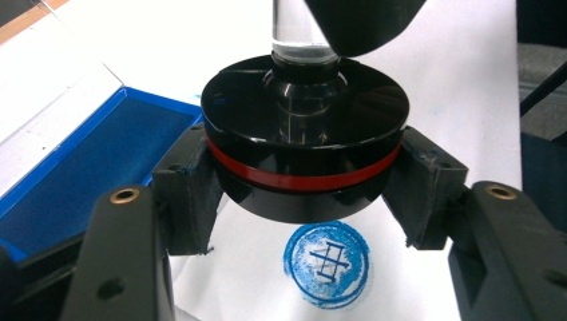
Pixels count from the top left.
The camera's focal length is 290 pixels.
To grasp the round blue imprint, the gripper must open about 4.4 cm.
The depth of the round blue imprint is 15.1 cm.
